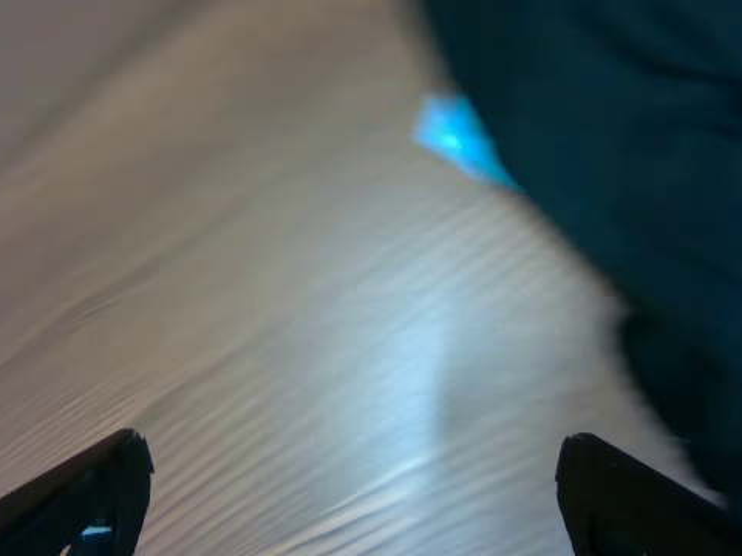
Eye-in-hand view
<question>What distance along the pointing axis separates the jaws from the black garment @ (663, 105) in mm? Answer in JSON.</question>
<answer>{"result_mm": 200}</answer>
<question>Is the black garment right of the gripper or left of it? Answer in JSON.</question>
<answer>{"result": "right"}</answer>
